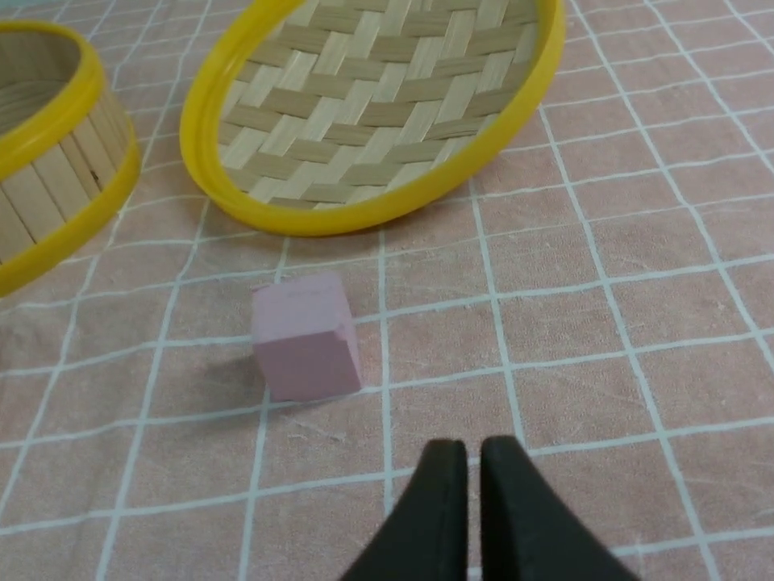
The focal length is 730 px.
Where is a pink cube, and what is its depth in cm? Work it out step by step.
Position in the image: (304, 328)
Edge pixels: (293, 279), (314, 398)
Span in pixels = √((314 - 293)² + (398 - 279)²) = 121 px
True span ≈ 4.7 cm
Depth = focal length · true span / span in pixels = 730 · 4.7 / 121 = 28.4 cm
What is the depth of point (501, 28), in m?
0.39
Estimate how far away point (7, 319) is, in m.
0.34
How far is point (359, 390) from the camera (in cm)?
28.4
